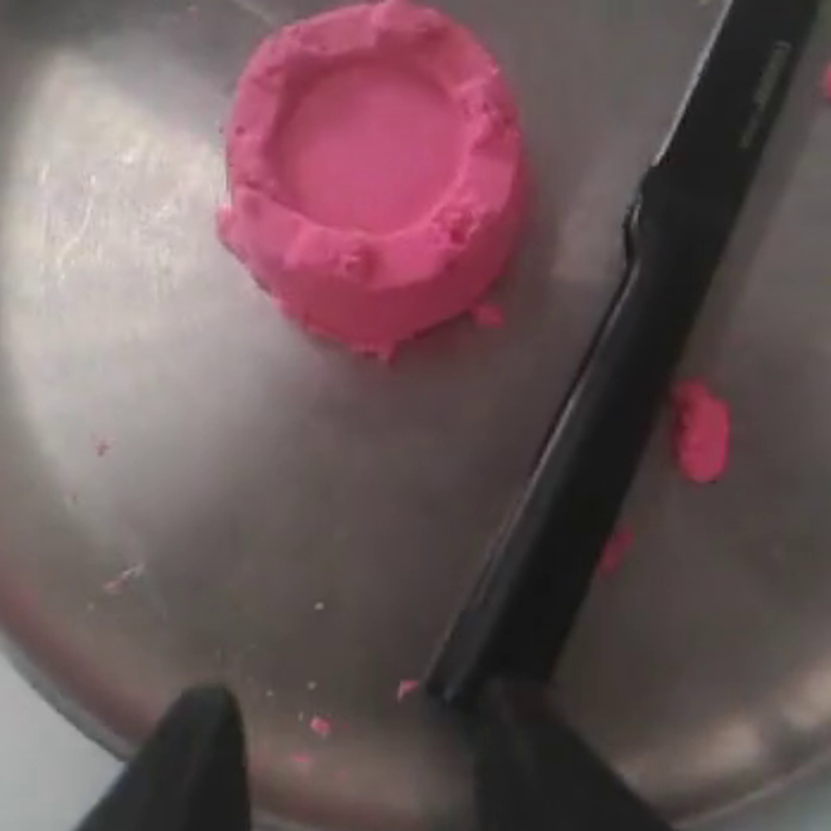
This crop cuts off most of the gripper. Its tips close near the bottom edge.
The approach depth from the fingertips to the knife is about eleven centimetres.
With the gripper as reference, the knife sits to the right.
